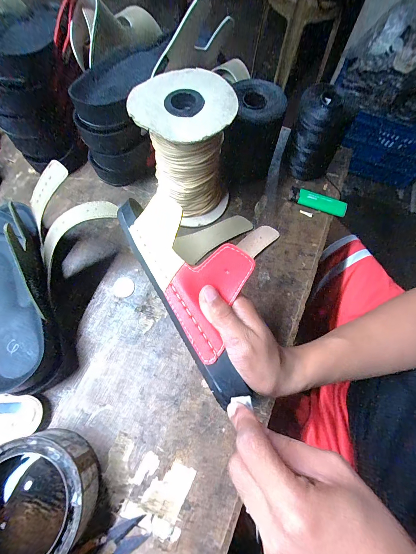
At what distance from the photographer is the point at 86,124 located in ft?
0.986

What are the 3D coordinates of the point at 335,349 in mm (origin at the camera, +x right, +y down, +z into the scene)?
(127, 72, 261)

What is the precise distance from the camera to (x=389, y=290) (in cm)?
45.9

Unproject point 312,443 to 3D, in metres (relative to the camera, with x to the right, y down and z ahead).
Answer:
(0.160, 0.254, 0.398)

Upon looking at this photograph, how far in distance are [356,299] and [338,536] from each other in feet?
1.259

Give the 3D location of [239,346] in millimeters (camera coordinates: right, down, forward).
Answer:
(26, 58, 217)

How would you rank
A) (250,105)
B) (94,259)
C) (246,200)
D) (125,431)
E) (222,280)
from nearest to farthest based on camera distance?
(222,280)
(125,431)
(250,105)
(94,259)
(246,200)

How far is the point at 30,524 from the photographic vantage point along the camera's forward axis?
0.757 ft

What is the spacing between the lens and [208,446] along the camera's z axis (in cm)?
26.6

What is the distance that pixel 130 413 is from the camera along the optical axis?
0.277m

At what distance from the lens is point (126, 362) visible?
0.295 m

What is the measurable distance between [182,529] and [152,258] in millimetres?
253

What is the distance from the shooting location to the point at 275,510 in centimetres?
15.5

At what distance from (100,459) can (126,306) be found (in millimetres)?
158

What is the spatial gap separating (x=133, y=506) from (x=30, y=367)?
6.53 inches

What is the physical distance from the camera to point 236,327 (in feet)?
0.722

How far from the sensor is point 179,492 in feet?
0.828

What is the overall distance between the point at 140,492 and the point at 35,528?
0.091 m

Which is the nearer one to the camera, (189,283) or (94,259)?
(189,283)

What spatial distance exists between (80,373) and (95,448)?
7.7 cm

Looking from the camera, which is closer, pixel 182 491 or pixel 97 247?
pixel 182 491

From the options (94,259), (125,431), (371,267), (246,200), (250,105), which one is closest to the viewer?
(125,431)

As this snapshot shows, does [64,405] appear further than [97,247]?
No
